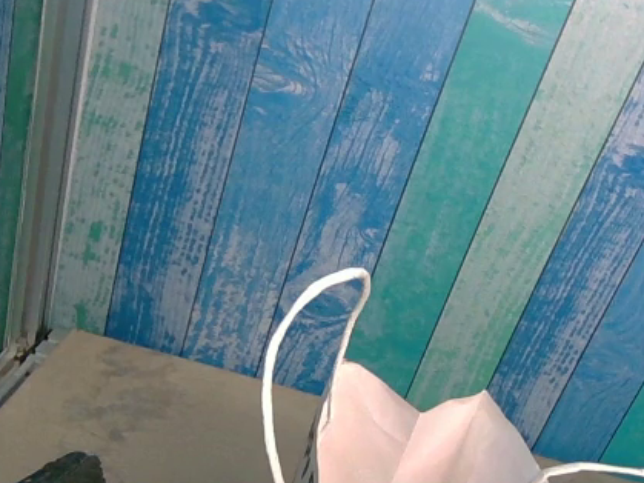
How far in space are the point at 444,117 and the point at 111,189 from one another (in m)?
0.37

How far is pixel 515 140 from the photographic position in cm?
64.1

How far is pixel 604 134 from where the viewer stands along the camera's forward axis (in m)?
0.63

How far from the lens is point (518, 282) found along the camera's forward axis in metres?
0.70

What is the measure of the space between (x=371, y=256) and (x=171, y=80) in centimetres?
28.4

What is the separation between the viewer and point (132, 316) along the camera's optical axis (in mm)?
736

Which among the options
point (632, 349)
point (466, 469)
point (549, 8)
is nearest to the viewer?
point (466, 469)

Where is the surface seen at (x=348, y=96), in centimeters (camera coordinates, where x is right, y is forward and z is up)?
(2.8, 63.7, 15.2)

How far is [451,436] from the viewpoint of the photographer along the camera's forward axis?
334mm

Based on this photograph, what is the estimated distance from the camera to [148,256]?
2.327 feet

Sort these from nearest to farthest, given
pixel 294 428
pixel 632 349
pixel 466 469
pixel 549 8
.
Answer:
pixel 466 469 → pixel 549 8 → pixel 294 428 → pixel 632 349

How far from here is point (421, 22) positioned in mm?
608

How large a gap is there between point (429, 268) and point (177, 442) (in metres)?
0.33

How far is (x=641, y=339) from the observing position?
0.71 m

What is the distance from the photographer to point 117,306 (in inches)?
28.84

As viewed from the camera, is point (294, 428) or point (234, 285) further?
point (234, 285)

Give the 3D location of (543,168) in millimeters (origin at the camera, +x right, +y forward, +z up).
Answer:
(244, 649, 81)

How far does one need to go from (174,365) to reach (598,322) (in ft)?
1.69

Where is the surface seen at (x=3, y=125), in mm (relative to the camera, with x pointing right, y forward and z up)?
(-290, 578, 106)

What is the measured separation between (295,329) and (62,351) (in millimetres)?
260

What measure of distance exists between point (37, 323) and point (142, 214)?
18.2 centimetres

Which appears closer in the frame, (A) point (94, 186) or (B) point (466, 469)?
(B) point (466, 469)
